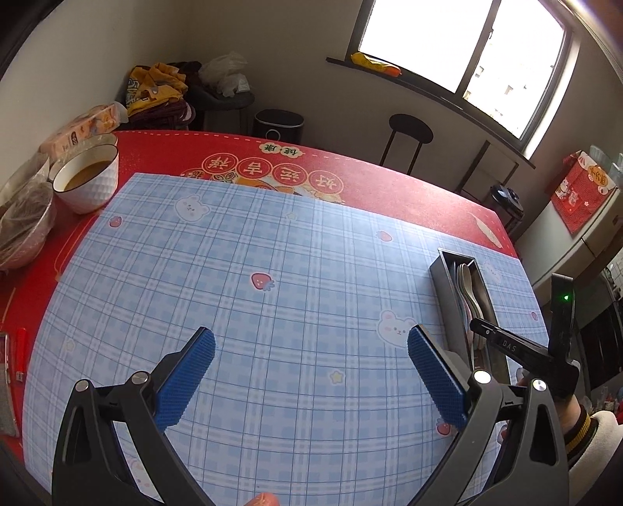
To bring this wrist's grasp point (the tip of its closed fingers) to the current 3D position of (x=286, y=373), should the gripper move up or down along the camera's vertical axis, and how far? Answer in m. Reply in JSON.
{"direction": "down", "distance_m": 0.086}

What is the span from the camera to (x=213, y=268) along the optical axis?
11.42 inches

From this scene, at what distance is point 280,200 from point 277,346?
0.244 metres

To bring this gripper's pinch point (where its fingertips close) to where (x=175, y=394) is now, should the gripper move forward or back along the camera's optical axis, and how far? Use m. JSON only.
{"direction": "back", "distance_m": 0.062}

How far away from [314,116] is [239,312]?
1.142 meters

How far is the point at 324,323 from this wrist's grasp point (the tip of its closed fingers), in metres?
0.155

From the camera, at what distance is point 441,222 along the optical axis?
18.90 inches

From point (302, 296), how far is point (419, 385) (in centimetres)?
19.0

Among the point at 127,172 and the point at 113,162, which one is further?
the point at 127,172

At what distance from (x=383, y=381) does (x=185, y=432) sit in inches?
8.82

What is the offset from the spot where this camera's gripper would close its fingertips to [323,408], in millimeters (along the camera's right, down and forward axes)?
(15, 121, 85)

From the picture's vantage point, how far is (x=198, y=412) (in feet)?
0.601

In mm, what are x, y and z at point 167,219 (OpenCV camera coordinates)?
(-219, -60, 319)

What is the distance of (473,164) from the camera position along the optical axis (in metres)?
1.179

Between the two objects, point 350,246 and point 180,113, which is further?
point 180,113

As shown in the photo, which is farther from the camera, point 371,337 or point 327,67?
point 327,67

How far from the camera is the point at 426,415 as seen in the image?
0.223m

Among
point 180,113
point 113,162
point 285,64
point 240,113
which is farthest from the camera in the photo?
point 240,113

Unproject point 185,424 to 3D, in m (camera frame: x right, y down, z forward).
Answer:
(-0.123, 0.164, 0.171)

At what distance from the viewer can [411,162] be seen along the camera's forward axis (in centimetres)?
112.2

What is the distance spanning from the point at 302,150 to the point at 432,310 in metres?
0.439

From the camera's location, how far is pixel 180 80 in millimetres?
638

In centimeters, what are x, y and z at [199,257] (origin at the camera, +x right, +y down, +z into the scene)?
(-14.4, -0.1, 29.3)

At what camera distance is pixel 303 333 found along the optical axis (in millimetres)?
265

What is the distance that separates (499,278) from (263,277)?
1.649 feet

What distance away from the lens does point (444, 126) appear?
1.035m

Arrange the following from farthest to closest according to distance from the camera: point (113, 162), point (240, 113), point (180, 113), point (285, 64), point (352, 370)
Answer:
point (240, 113) > point (285, 64) > point (180, 113) > point (113, 162) > point (352, 370)
